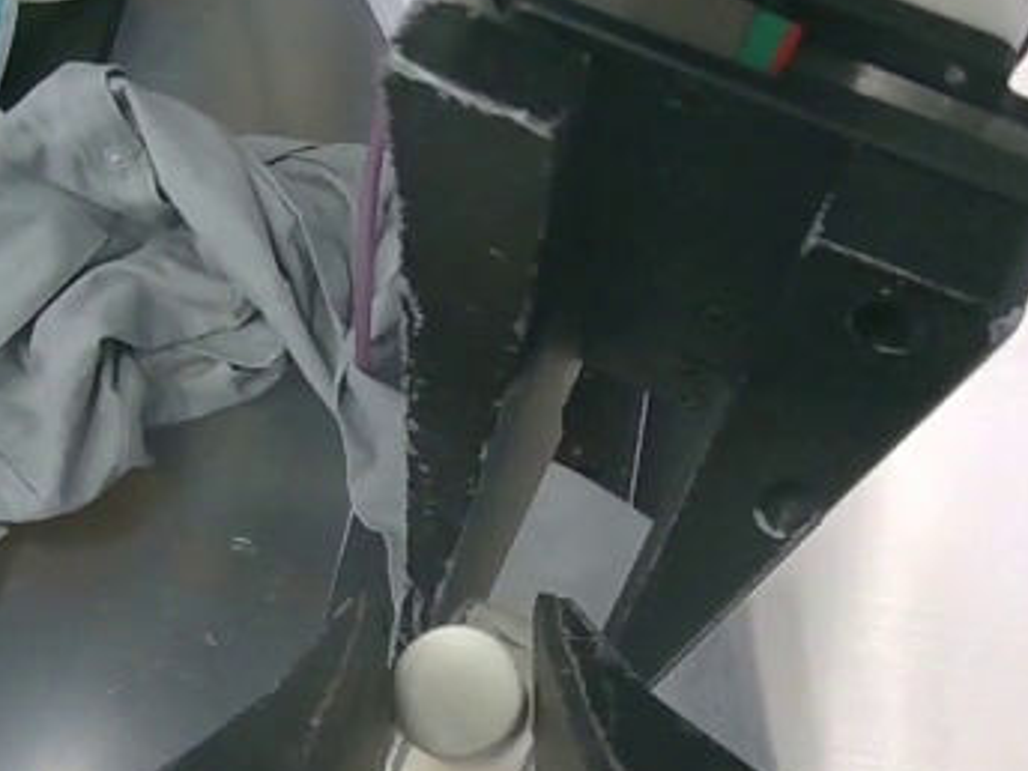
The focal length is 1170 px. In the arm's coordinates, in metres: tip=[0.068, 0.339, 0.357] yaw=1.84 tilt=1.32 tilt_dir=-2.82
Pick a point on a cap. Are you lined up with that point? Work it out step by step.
Cap: at (464, 691)
Going straight down, the gripper lands at: (459, 631)
Offset right in the image ≈ 0.002 m
Offset up in the image ≈ -0.010 m
Image right, in the arm's axes = (cos(yaw), sin(yaw)) = (cos(1.84), sin(1.84)) = (-0.266, 0.964)
Image up, in the arm's axes = (-sin(yaw), cos(yaw)) = (-0.964, -0.266)
Move = offset right × image right + offset up × image up = 0.002 × (-0.266, 0.964) + (-0.010) × (-0.964, -0.266) = (0.009, 0.005) m
Target = tip + move = (0.068, 0.339) + (0.009, 0.005) = (0.077, 0.344) m
Length of the move = √(0.009² + 0.005²) = 0.010 m
Lined up (within 0.02 m)? 0.010 < 0.02, so yes
